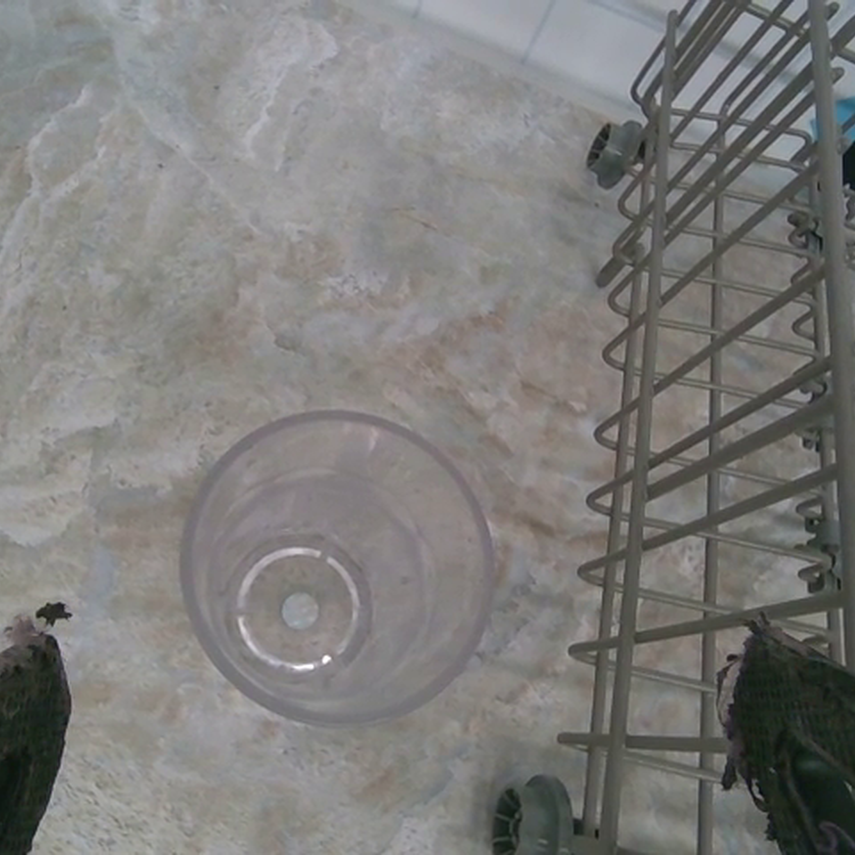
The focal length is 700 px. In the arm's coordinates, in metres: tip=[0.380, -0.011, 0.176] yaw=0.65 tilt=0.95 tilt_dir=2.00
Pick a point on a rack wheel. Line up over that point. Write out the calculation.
Rack wheel: at (531, 814)
Where the gripper would land: (262, 721)
Gap right in the image ≈ 0.086 m
Gap up in the image ≈ -0.029 m
Image right, in the arm's axes = (cos(yaw), sin(yaw)) = (cos(0.65), sin(0.65)) = (0.796, 0.605)
Image up, in the arm's axes = (-sin(yaw), cos(yaw)) = (-0.605, 0.796)
Move = gap right × image right + gap up × image up = 0.086 × (0.796, 0.605) + (-0.029) × (-0.605, 0.796) = (0.086, 0.029) m
New position = tip + move = (0.380, -0.011) + (0.086, 0.029) = (0.466, 0.018) m
Distance to move = √(0.086² + 0.029²) = 0.091 m
Lined up before moving (within 0.02 m)? 0.091 ≥ 0.02, so no
